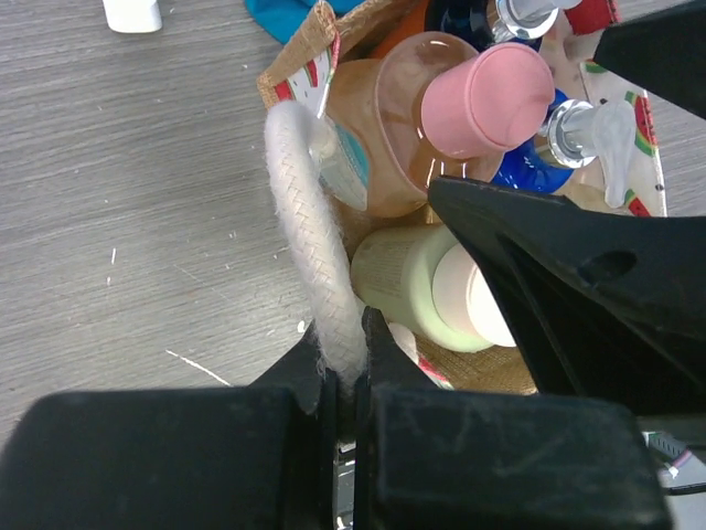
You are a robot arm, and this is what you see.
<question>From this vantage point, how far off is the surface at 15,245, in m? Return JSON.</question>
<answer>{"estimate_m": 0.27}</answer>
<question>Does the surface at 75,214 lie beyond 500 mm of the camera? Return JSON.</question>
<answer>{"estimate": false}</answer>
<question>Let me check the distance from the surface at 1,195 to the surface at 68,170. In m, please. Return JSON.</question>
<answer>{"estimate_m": 0.04}</answer>
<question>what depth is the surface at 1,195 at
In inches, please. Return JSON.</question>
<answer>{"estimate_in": 10}</answer>
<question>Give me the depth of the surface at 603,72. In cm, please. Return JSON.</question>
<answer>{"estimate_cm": 20}</answer>
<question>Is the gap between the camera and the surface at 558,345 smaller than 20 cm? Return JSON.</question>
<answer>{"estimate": true}</answer>
